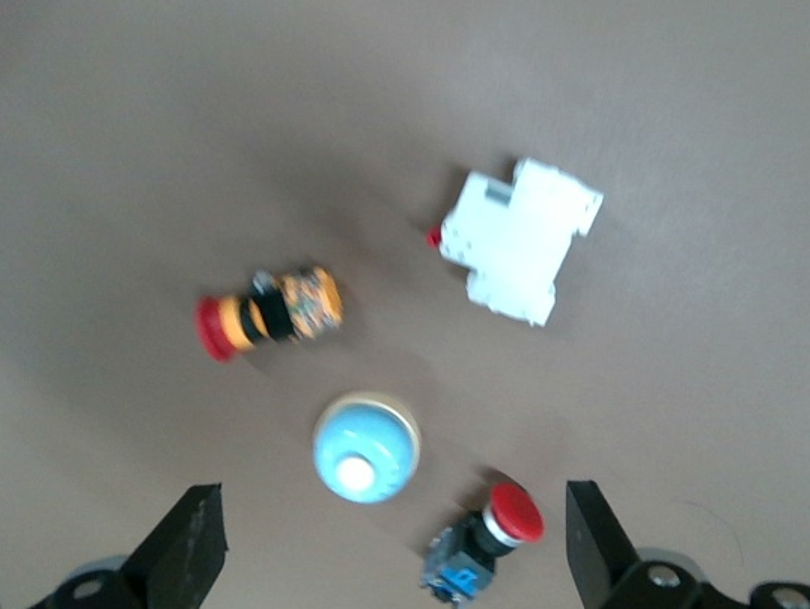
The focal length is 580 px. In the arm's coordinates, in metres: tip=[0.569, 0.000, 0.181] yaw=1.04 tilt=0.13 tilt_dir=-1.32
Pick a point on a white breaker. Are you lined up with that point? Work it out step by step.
White breaker: at (511, 232)
Going straight down, the gripper lands at: (440, 315)
Error right in the image ≈ 0.039 m
Error up in the image ≈ 0.054 m
Image right, in the arm's axes = (cos(yaw), sin(yaw)) = (cos(1.04), sin(1.04)) = (0.506, 0.862)
Image up, in the arm's axes = (-sin(yaw), cos(yaw)) = (-0.862, 0.506)
Move = error right × image right + error up × image up = 0.039 × (0.506, 0.862) + 0.054 × (-0.862, 0.506) = (-0.027, 0.061) m
New position = tip + move = (0.569, 0.000) + (-0.027, 0.061) = (0.542, 0.061) m
Length of the move = √((-0.027)² + 0.061²) = 0.067 m
Lined up (within 0.02 m)? 0.067 ≥ 0.02, so no
